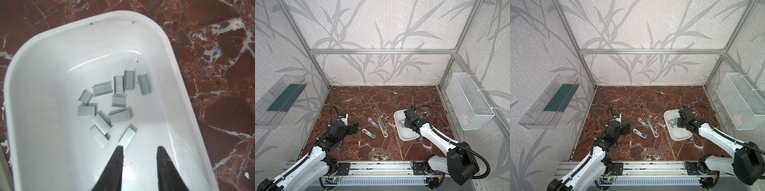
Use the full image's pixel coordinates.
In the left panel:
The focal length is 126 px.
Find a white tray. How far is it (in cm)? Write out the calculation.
Position in the image: (119, 14)
Endpoints: (6, 120), (189, 98)
Span in the image = sqrt((189 - 6)^2 + (120 - 98)^2) = 184 px
True span ≈ 16.7 cm
Depth = focal length * true span / span in the image = 126 * 16.7 / 184 = 11.4 cm
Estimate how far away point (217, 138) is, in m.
0.170
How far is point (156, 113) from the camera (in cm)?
17.1
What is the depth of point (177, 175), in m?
0.067
